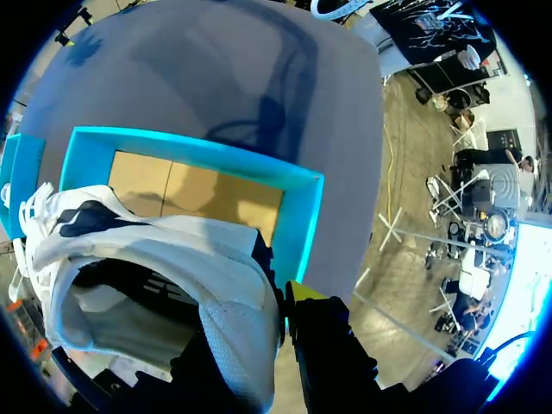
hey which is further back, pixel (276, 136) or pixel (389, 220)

Pixel (389, 220).

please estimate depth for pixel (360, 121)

37.7 cm.

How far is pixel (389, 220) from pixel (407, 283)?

94.5 cm.

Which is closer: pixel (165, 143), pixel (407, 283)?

Pixel (165, 143).

